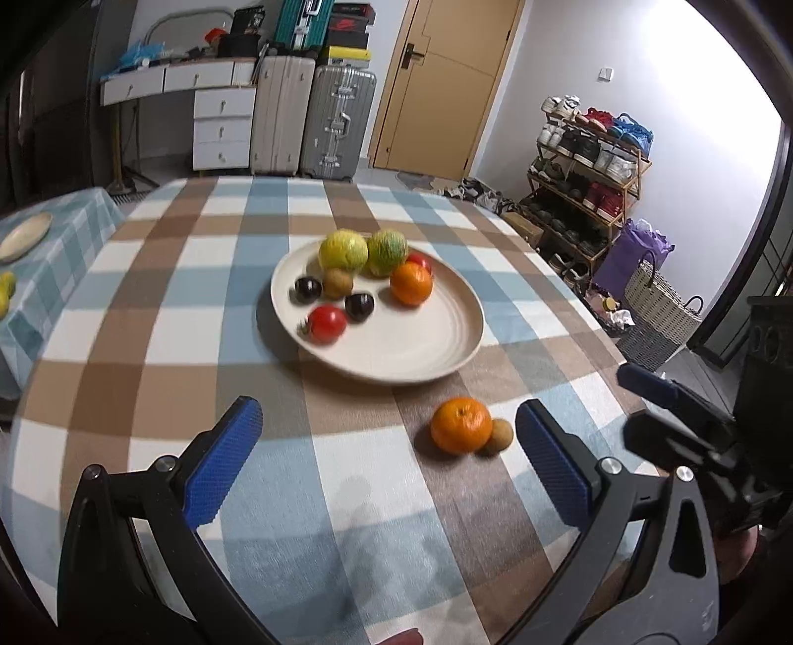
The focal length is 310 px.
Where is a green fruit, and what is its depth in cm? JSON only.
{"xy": [386, 250], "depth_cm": 35.4}
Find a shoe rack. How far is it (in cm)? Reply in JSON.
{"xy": [590, 164], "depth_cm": 138.1}
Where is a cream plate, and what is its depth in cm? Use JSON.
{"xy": [436, 342], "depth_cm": 31.8}
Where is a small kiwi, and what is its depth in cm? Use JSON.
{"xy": [498, 436], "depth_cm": 22.3}
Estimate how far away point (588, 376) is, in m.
0.342
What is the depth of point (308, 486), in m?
0.183
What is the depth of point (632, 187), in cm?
127.7
